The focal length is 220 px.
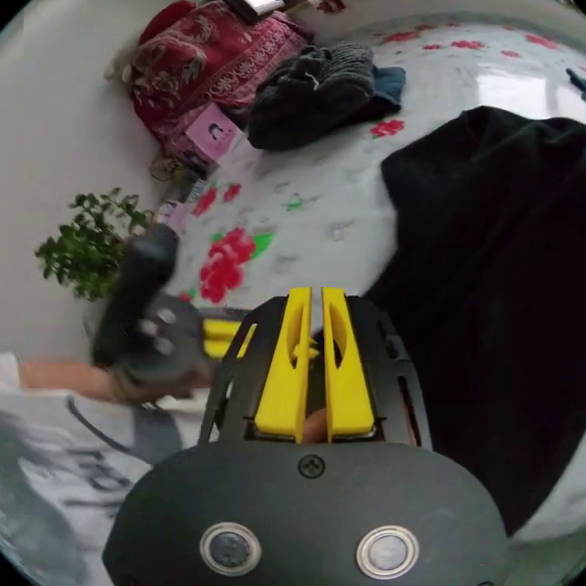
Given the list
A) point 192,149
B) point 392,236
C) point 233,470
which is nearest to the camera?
point 233,470

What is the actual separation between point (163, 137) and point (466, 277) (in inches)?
53.94

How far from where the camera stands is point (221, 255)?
0.537 m

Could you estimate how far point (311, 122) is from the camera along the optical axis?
44.7cm

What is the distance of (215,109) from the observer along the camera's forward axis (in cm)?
69.8

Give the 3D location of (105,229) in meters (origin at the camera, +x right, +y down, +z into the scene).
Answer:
(-0.679, -0.226, 0.611)

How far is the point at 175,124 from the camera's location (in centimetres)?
79.9

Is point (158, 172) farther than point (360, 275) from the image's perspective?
Yes

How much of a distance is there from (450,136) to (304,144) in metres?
0.375

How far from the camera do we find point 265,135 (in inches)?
20.63

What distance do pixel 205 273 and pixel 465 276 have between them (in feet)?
1.814

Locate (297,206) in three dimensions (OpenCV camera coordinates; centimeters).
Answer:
(0.9, -18.2, 44.3)

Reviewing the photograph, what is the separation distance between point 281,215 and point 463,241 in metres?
0.358

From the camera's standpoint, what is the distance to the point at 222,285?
49.2 centimetres

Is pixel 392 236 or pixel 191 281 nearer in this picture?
pixel 392 236

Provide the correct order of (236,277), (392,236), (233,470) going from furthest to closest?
(236,277)
(392,236)
(233,470)

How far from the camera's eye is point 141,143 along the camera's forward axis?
0.879 meters

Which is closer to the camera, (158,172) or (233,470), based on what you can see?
(233,470)

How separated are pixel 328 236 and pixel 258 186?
0.314 metres

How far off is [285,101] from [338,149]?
18.5 cm

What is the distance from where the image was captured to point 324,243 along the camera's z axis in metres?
0.370

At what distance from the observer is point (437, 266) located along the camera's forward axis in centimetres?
21.0

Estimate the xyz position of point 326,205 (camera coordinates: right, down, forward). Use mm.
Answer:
(63, -167, 399)
